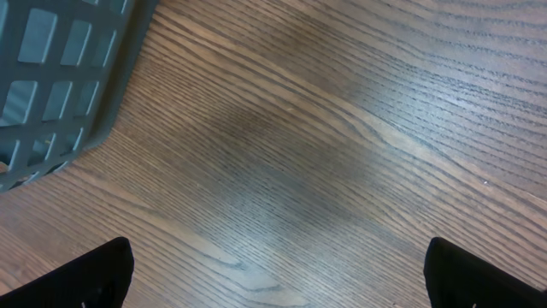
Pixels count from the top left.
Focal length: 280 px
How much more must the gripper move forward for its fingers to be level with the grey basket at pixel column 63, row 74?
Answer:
Approximately 3.4 inches.
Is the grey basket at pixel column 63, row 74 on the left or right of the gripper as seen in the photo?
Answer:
Left.
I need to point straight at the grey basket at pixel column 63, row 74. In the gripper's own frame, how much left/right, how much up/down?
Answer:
4.6 inches to the left, 1.8 inches up.
